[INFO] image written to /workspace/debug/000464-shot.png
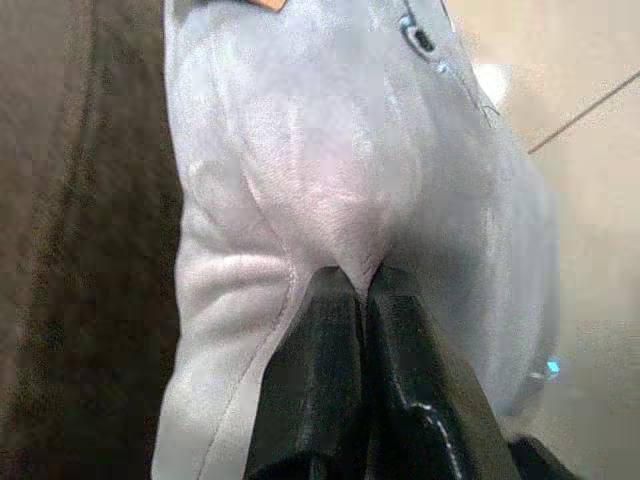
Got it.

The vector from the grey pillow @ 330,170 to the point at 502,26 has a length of 46 cm.
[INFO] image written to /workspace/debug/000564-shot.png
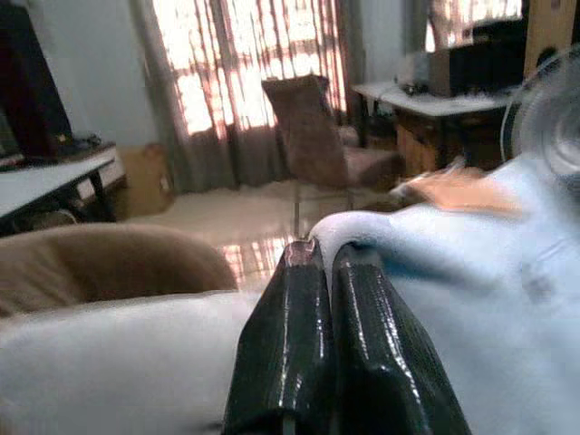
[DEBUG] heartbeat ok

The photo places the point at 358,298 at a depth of 7 cm.
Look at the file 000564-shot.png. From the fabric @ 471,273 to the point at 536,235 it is 5 cm.
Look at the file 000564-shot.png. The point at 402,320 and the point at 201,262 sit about 79 cm from each other.
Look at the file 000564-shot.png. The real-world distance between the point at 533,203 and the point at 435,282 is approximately 8 cm.
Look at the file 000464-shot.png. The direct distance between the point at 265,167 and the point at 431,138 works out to 5 cm.
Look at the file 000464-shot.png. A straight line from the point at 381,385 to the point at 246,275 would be 6 cm long.
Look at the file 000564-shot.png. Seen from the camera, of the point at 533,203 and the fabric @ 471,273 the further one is the point at 533,203.
